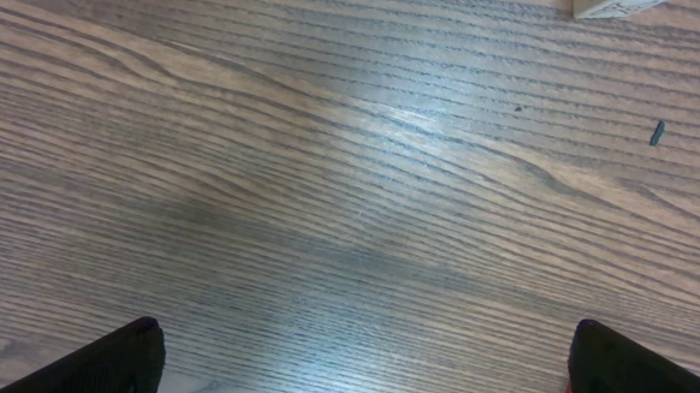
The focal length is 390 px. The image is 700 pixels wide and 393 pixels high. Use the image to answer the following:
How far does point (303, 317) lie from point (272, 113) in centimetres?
10.7

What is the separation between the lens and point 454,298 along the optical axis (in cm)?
20.9

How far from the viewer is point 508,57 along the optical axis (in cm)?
19.4

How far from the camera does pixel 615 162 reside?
0.203m

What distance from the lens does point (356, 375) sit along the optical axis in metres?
0.213

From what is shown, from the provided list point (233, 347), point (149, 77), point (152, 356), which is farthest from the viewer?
point (233, 347)

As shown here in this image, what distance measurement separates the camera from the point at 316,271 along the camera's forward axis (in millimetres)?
204

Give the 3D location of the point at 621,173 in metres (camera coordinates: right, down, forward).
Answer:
(0.146, -0.012, 0.204)

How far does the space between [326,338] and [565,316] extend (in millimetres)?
134

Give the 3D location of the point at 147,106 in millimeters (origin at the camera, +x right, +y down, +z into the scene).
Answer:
(-97, -43, 189)

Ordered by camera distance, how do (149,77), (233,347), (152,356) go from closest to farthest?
1. (152,356)
2. (149,77)
3. (233,347)

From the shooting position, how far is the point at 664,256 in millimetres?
212

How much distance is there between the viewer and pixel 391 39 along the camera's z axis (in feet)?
0.624

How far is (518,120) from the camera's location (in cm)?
19.8

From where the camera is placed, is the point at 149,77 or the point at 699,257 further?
the point at 699,257

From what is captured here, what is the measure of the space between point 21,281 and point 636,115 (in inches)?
12.86

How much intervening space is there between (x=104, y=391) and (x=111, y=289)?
0.152 meters

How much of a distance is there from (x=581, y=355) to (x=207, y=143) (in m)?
0.174

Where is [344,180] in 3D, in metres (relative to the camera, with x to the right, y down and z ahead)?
(-0.003, -0.008, 0.198)

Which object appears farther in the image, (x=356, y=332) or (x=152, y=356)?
(x=356, y=332)

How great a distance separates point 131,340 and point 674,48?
264 millimetres

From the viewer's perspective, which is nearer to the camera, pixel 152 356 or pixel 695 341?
pixel 152 356

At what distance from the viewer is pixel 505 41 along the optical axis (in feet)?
0.633
